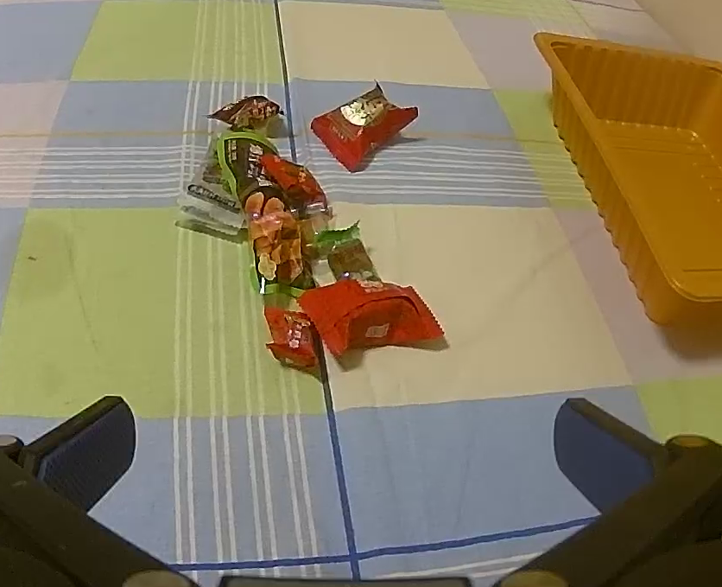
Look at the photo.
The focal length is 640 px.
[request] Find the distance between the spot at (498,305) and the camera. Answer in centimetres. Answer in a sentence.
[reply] In this image, the depth of the spot at (498,305) is roughly 37.7 centimeters.
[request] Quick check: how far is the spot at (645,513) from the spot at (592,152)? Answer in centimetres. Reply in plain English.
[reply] Straight-line distance, the spot at (645,513) to the spot at (592,152): 39.7 centimeters.
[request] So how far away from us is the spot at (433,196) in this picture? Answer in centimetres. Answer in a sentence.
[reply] In camera coordinates, the spot at (433,196) has a depth of 43.2 centimeters.
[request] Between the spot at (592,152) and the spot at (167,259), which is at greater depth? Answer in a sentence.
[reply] Between the spot at (592,152) and the spot at (167,259), the one lying at greater depth is the spot at (592,152).
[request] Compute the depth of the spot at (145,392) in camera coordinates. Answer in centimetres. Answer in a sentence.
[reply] The estimated depth of the spot at (145,392) from the camera is 31.0 centimeters.
